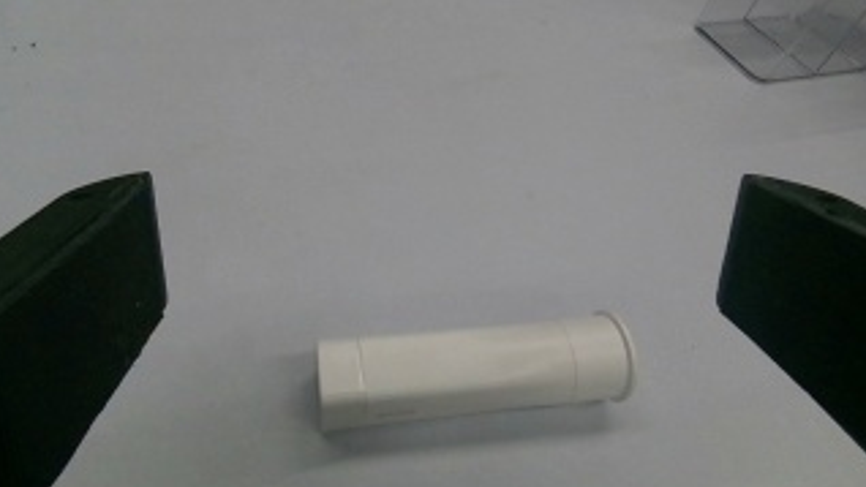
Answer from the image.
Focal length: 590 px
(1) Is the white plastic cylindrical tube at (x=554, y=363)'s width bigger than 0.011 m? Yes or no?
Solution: Yes
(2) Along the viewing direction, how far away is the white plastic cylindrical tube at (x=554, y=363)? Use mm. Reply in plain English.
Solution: Along the camera's viewing axis, the white plastic cylindrical tube at (x=554, y=363) is 166 mm out.
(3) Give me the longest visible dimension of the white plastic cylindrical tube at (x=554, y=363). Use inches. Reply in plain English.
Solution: Taking its longest dimension, the white plastic cylindrical tube at (x=554, y=363) measures about 3.5 in.
